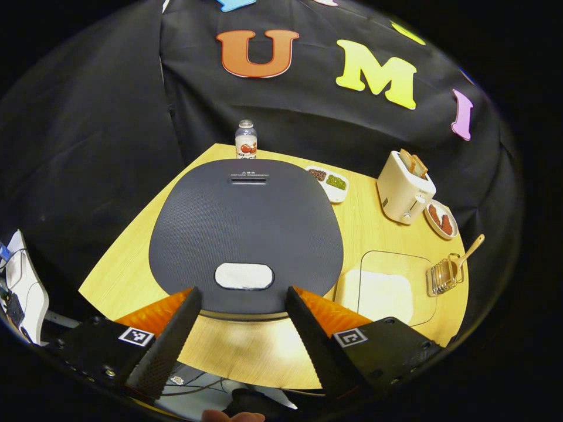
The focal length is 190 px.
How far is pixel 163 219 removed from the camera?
0.560 feet

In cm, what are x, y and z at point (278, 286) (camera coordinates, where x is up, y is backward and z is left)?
(-7.2, -14.7, 0.0)

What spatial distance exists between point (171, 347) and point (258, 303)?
82 millimetres

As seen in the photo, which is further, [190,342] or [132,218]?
[132,218]

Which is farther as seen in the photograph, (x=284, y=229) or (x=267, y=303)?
(x=284, y=229)

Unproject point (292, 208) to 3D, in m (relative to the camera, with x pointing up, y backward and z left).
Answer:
(0.003, -0.208, -0.012)

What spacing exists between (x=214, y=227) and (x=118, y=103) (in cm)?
74.4

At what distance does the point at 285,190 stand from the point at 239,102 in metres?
0.632

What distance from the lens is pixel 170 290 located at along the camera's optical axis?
4.89 inches

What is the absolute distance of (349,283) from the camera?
0.999 feet

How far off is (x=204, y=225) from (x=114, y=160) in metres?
0.713

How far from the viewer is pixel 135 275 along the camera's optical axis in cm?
28.6

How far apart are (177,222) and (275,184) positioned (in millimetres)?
128

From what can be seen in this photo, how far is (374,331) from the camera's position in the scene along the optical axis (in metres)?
0.067

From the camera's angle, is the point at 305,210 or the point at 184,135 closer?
the point at 305,210

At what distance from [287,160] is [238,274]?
1.955ft

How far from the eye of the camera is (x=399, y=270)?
339mm

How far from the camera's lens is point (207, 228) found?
0.569ft

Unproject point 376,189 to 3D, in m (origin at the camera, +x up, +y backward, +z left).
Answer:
(0.088, -0.620, -0.352)

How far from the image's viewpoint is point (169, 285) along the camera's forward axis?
127 mm

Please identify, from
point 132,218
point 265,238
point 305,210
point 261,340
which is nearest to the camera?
point 265,238

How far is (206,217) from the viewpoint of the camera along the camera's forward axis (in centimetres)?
18.3

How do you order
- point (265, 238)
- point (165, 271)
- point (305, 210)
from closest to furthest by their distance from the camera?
point (165, 271) < point (265, 238) < point (305, 210)
